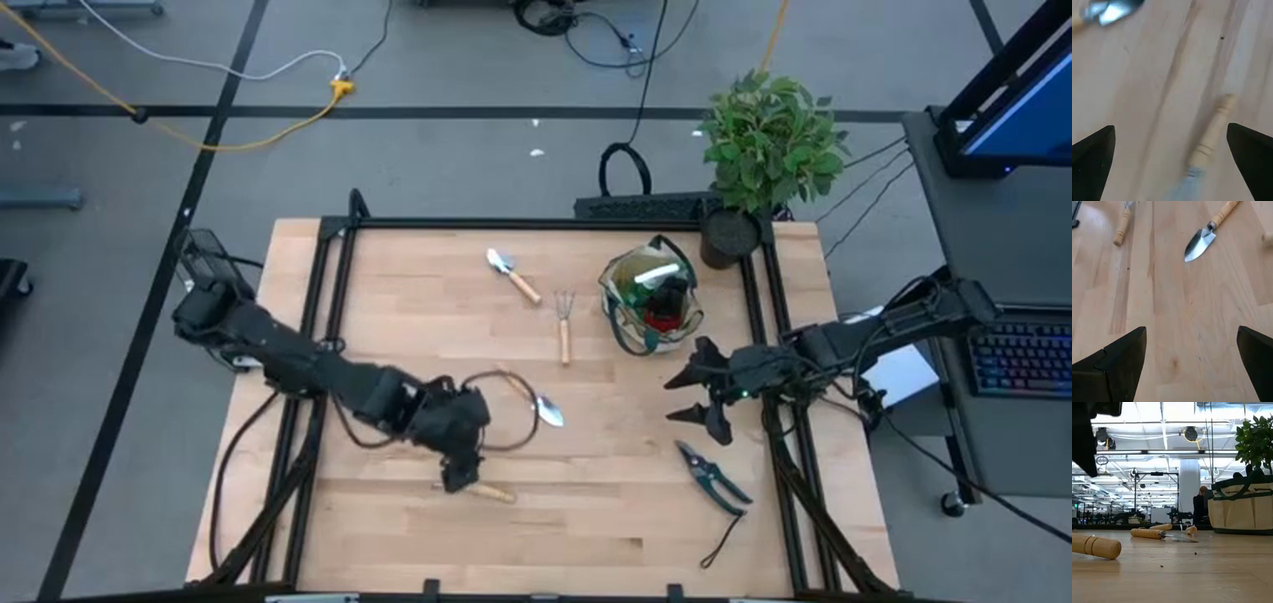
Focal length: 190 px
the wooden-handled rake at pixel (1209, 136) lateral side	Right
the trowel at pixel (1075, 23) left/right from fingers	Left by 9.8 cm
Fingers up or down in cam image for the wooden-handled rake at pixel (1209, 136)	Down
